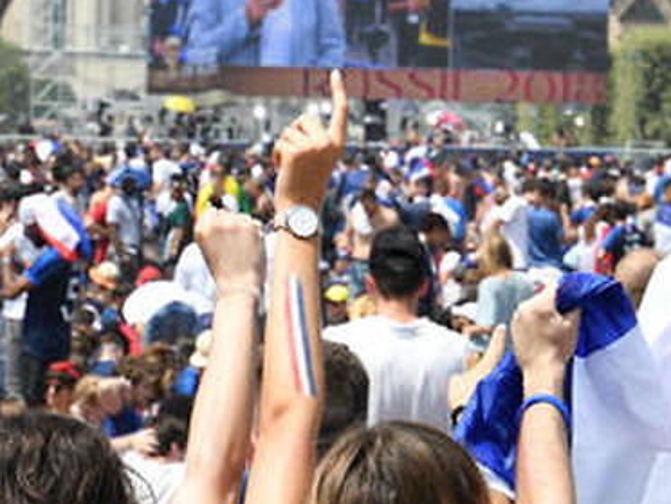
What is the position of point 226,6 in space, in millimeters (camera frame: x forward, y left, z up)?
(57861, 2534, 5690)

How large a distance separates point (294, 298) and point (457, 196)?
22.2 m

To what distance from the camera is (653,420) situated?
12.3ft

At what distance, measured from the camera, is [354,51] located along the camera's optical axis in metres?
58.6

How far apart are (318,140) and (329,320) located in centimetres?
993

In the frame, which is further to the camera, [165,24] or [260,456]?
[165,24]

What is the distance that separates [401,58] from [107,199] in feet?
125

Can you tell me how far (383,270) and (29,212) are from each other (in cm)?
930

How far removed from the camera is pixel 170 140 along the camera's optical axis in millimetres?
43357

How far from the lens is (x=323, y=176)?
3.44 metres

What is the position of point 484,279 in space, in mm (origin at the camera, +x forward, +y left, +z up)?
(12972, -764, -141)

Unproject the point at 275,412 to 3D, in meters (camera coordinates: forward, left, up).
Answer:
(3.23, 0.08, -0.21)

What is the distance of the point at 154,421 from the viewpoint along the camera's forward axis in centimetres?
657

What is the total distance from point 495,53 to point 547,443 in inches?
2207

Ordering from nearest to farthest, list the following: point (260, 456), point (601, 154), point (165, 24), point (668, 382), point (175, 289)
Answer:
point (260, 456) < point (668, 382) < point (175, 289) < point (601, 154) < point (165, 24)

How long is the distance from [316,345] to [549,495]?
36 cm

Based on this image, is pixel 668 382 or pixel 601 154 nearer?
pixel 668 382

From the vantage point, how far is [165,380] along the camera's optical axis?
9.53 metres

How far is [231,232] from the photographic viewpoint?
3.32 meters

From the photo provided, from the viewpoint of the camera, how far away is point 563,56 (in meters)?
59.4

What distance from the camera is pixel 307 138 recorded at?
137 inches

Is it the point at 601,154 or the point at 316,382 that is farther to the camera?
the point at 601,154

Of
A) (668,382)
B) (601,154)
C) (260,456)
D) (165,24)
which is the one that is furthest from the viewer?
(165,24)
